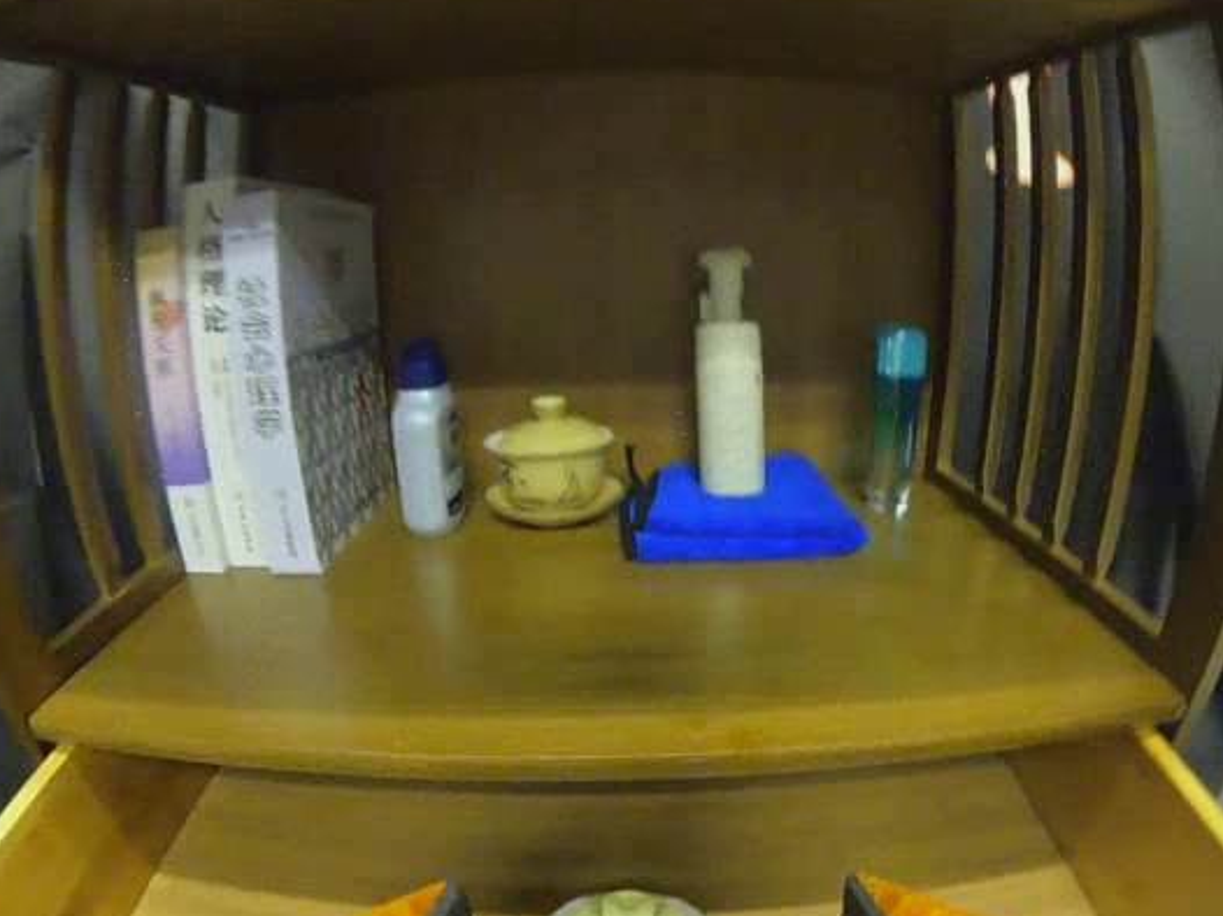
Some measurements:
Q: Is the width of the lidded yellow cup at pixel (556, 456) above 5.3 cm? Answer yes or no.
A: yes
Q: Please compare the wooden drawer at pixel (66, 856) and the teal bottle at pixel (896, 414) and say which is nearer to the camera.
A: wooden drawer
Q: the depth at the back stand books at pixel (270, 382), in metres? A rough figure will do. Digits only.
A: 0.36
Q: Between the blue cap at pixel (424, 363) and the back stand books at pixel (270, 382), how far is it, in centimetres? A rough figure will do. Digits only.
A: 10
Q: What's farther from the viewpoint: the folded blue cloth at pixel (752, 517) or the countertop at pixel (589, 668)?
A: folded blue cloth
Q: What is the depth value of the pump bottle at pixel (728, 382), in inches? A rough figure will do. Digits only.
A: 19
